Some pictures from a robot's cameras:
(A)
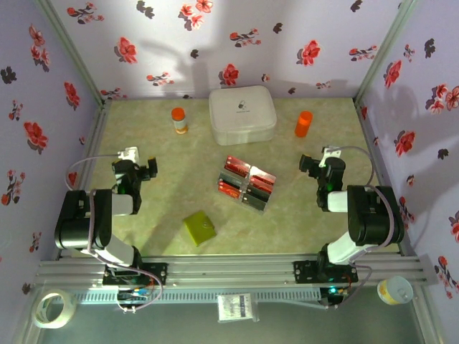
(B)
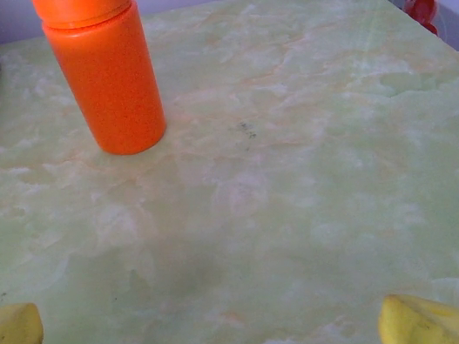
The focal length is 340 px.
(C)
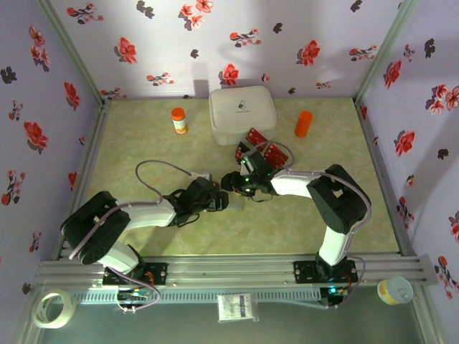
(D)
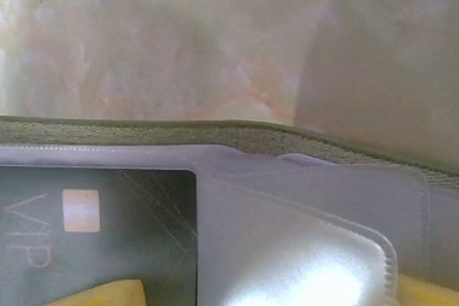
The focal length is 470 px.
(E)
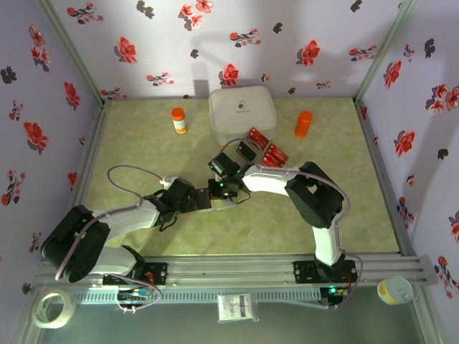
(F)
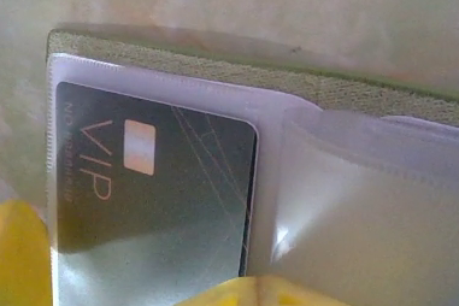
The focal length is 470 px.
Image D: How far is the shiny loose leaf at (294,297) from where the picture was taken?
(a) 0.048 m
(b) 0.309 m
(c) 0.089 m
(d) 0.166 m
c
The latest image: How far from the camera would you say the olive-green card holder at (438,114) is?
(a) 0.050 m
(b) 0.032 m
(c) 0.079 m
c
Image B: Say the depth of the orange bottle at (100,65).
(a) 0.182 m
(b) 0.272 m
a
